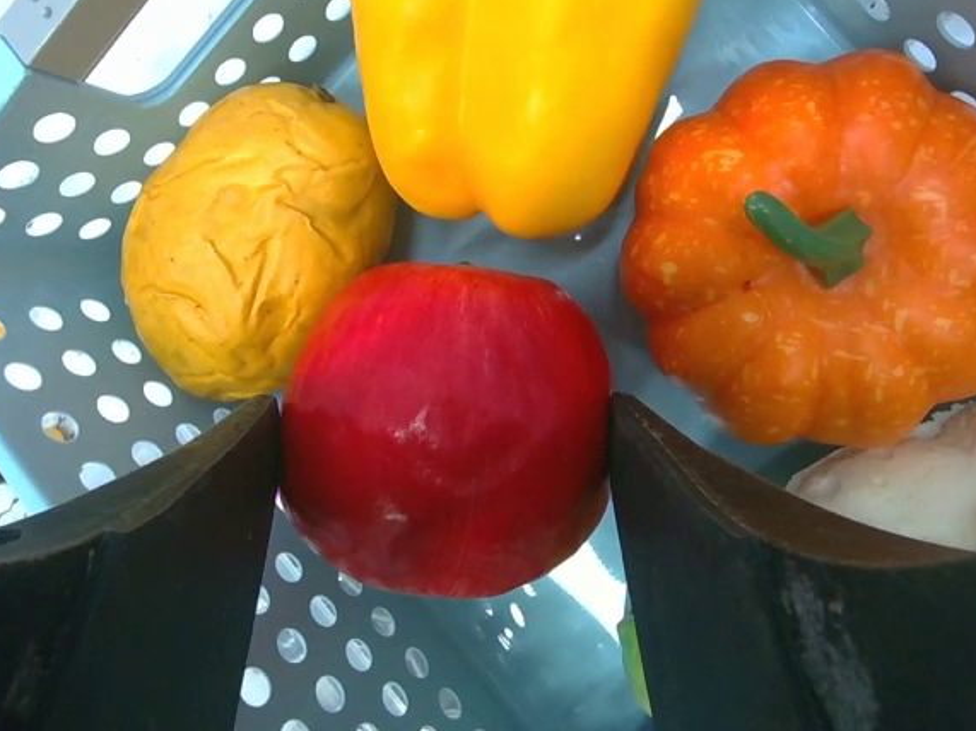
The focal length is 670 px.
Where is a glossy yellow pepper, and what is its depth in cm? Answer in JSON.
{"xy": [518, 35], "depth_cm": 12.0}
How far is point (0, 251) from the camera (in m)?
0.161
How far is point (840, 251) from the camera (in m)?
0.114
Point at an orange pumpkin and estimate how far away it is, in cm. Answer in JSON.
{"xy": [819, 262], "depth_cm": 11.3}
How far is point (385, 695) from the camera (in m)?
0.175
